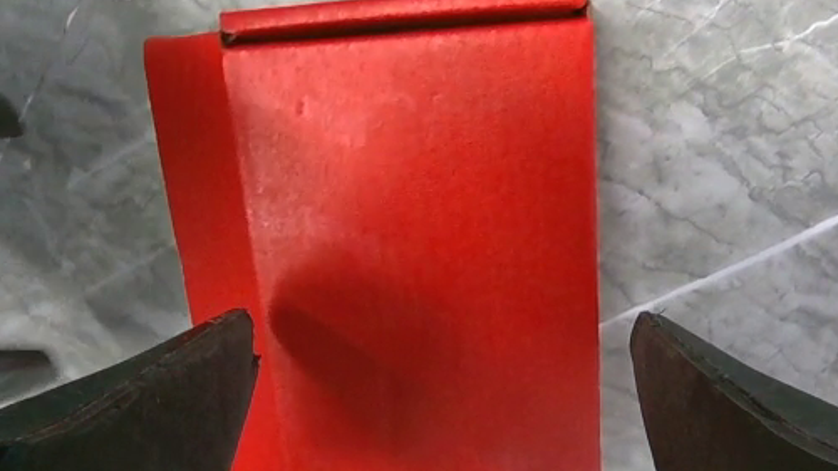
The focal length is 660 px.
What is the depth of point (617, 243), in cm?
17.3
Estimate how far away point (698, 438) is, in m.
0.109
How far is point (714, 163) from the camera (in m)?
0.164
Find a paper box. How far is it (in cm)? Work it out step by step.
Position in the image: (419, 233)
Endpoints: (181, 260), (596, 251)
Apparent span = √((596 - 181)² + (260 - 251)²) = 415 px
Real span ≈ 9.9 cm
Depth = focal length · real span / apparent span = 660 · 9.9 / 415 = 15.7 cm
